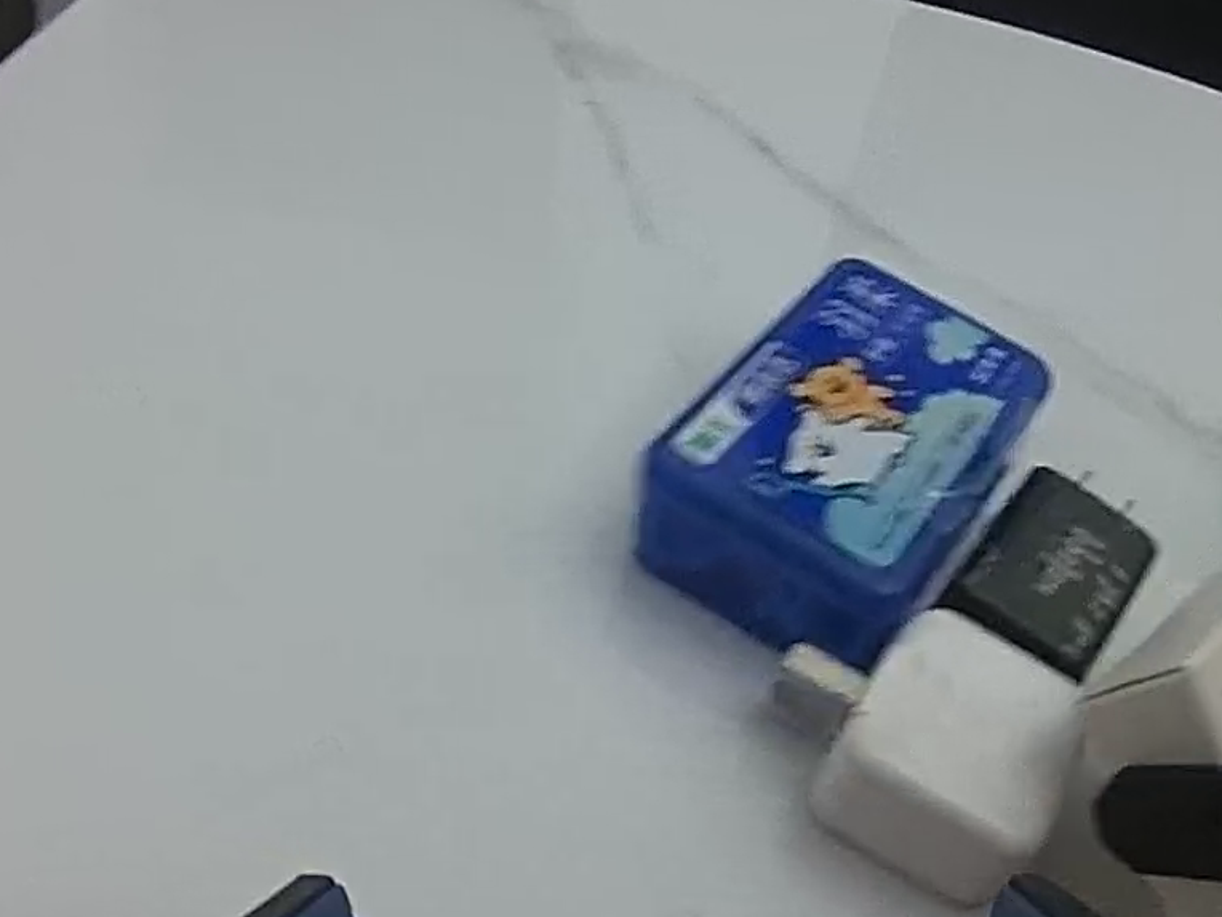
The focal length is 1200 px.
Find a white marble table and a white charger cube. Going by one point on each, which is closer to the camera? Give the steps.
White marble table: at (202, 330), depth ≈ 27.2 cm
White charger cube: at (946, 770), depth ≈ 20.0 cm
Depths: 20.0 < 27.2
Closer to the camera: white charger cube
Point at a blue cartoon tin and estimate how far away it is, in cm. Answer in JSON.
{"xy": [842, 458], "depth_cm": 23.2}
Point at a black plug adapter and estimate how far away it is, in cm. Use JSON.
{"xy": [1058, 562], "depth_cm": 24.1}
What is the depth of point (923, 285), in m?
0.321
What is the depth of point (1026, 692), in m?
0.215
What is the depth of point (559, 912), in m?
0.206
